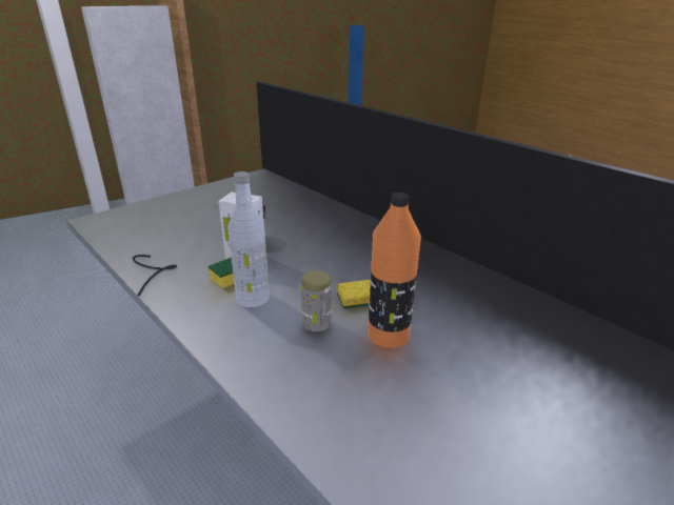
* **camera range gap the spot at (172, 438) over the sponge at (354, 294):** 24 inches
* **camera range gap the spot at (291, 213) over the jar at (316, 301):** 22 inches
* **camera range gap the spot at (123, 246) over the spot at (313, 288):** 14 inches
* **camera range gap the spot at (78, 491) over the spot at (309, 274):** 21 inches
